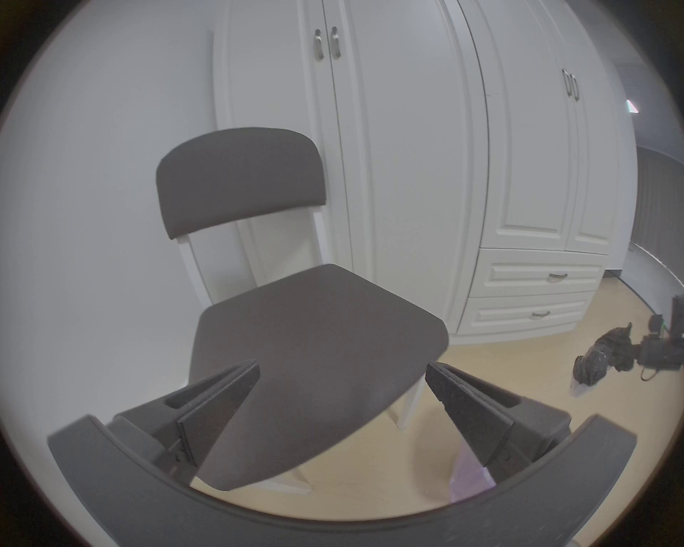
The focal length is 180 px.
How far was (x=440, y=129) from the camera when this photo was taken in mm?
356

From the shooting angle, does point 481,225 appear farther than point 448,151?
Yes

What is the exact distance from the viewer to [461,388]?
58mm

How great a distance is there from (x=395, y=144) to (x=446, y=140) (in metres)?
0.14

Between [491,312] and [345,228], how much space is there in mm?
624

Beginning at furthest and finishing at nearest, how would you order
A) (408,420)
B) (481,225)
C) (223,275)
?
(223,275) > (481,225) > (408,420)

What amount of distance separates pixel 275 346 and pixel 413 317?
0.716ft

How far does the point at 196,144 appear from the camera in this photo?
26.8 centimetres

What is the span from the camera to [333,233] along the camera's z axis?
1.805 feet

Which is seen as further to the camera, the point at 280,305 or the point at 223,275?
the point at 223,275

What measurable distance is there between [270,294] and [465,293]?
605mm

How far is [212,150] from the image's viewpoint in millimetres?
289

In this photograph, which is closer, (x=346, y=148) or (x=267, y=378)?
(x=267, y=378)

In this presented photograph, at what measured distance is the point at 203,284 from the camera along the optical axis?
36.7cm

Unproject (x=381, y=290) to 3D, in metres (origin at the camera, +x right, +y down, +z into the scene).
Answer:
(0.078, 0.032, 0.362)

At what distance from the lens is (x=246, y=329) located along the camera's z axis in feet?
0.95

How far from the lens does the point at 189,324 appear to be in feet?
1.89

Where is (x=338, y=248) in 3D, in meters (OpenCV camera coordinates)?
(-0.011, -0.082, 0.571)

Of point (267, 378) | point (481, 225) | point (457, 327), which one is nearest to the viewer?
point (267, 378)

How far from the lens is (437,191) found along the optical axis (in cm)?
43.5

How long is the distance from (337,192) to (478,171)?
1.295 ft

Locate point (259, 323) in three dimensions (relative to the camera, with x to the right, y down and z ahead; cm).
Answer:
(-14.4, 8.6, 30.3)

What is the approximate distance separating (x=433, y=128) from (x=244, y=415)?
0.66m
